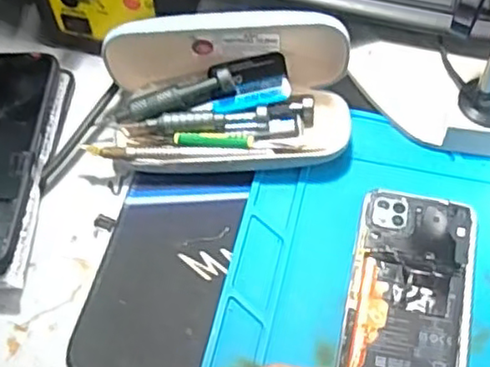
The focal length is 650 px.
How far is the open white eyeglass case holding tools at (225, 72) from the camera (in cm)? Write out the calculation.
Endpoints: (92, 149), (350, 140)
Physical size ≈ 17.2 cm
Size in the image = √((350 - 92)² + (149 - 140)²) = 258 px
Depth = focal length · physical size / size in the image = 650 · 17.2 / 258 = 43.3 cm
